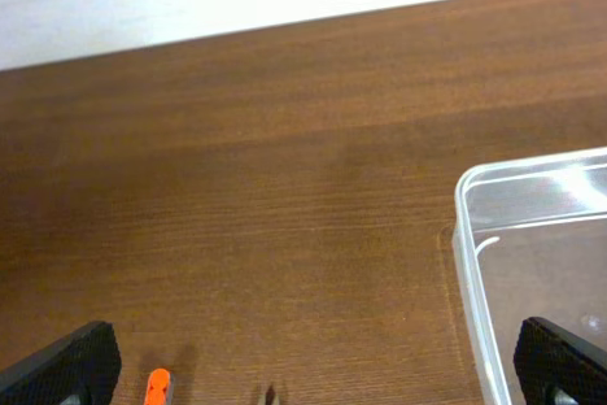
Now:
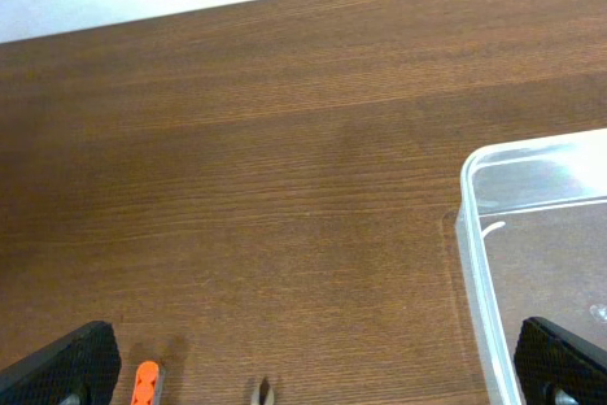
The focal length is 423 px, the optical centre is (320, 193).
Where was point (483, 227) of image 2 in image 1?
[477, 242]
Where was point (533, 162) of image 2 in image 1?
[525, 181]
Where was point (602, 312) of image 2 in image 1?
[593, 323]
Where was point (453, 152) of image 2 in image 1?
[450, 171]
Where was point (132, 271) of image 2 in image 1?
[144, 283]
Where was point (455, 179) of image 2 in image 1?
[451, 197]
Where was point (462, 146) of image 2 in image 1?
[458, 165]
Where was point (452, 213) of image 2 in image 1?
[448, 229]
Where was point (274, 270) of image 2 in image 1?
[280, 283]
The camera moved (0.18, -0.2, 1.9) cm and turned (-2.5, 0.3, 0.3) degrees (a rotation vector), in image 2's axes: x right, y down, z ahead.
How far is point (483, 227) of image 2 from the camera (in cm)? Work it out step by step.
Match in image 1: (477, 242)
Lens distortion: small
Corrected for the turn = (477, 242) rotated by (2.5, -0.3, -0.3) degrees = (474, 222)
Disparity in x = 474 - 483 = -9 px, too small to triangulate
Estimated depth ~ 32.2 cm
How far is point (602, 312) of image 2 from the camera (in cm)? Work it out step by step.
Match in image 1: (593, 323)
Lens distortion: small
Corrected for the turn = (593, 323) rotated by (2.5, -0.3, -0.3) degrees = (587, 301)
Disparity in x = 587 - 602 = -15 px
Pixels from centre = 587 - 320 = 267 px
Depth = (focal length * move right - pixels from centre * move ahead) / disparity = (423 * 0.18 - 267 * 1.9) / (-15) = (76.14 - 507.3) / (-15) = -431.16 / (-15) = 28.7 cm
